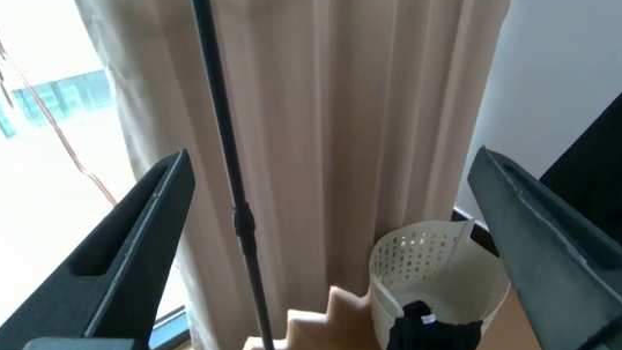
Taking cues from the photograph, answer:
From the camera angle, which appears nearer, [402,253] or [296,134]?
[296,134]

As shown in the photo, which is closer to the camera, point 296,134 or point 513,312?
point 296,134

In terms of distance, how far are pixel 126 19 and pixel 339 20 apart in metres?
0.456

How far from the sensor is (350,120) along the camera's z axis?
1.033m

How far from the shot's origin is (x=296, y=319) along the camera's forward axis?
1.361 metres

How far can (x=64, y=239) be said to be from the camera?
114.1 centimetres

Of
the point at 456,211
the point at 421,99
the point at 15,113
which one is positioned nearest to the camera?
the point at 15,113

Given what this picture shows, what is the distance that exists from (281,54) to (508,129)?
2.912ft

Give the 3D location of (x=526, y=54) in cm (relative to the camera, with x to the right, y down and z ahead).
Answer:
(66.3, -37.1, 116.5)

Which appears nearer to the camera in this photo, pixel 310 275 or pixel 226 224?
pixel 226 224

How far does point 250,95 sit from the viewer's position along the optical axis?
84.1 cm

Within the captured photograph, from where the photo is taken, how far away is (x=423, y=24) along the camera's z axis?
0.959 metres

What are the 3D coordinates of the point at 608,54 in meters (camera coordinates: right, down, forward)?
(0.783, -0.317, 0.996)

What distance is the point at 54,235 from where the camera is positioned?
1.120 metres

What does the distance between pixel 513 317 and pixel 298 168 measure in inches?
38.60

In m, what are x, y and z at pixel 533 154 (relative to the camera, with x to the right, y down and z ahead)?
(0.740, -0.070, 1.260)

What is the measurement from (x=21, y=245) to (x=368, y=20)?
1.155 metres

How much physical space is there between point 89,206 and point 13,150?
0.259 meters

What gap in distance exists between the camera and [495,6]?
43.99 inches

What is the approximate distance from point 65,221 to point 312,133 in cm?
79.9

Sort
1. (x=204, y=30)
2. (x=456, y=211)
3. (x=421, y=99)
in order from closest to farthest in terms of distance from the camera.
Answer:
1. (x=204, y=30)
2. (x=421, y=99)
3. (x=456, y=211)

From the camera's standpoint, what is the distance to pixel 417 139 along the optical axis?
4.008 ft

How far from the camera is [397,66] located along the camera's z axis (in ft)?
3.319
